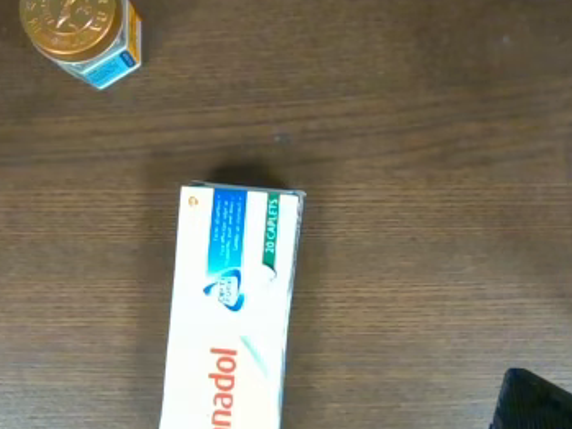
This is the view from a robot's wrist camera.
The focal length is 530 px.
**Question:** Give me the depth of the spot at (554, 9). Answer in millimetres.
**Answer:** 262

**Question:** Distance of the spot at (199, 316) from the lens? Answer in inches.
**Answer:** 8.6

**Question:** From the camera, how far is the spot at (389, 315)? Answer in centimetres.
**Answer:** 25.4

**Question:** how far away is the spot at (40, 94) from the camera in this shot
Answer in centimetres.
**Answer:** 25.1

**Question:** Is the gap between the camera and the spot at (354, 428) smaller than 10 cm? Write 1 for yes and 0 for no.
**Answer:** 0

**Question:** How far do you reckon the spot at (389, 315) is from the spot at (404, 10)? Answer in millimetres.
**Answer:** 145

